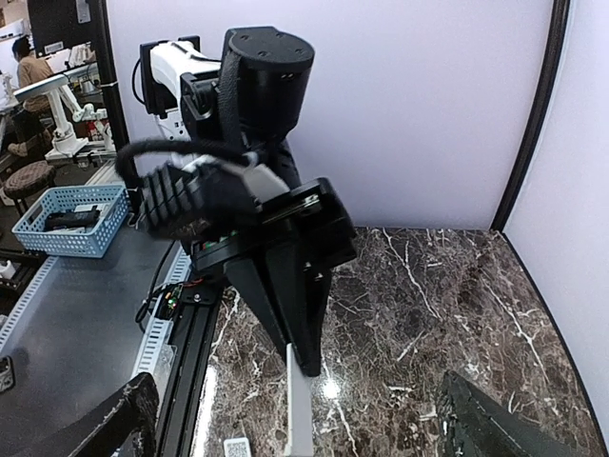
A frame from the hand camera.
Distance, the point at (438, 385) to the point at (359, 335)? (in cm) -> 16.6 cm
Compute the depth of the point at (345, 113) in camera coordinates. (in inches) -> 26.5 in
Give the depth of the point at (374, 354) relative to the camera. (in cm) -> 51.8 cm
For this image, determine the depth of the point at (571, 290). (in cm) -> 51.6 cm
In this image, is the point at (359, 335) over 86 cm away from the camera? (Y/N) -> N
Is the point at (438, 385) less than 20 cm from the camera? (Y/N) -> N
